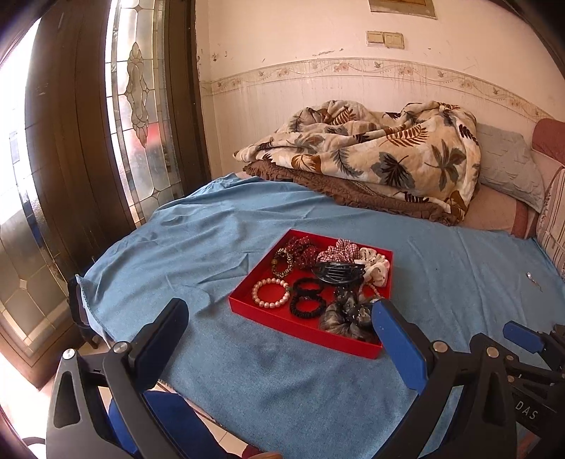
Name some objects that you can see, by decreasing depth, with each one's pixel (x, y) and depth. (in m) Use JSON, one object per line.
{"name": "leaf print blanket", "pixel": [429, 151], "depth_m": 0.504}
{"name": "beaded bracelet", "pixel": [281, 252], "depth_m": 0.422}
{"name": "red checkered scrunchie", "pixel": [344, 251], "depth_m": 0.401}
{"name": "white scrunchie", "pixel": [377, 267], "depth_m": 0.356}
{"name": "black hair tie", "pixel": [298, 290], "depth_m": 0.352}
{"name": "black hair tie", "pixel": [319, 311], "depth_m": 0.323}
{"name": "red box", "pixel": [241, 302], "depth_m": 0.310}

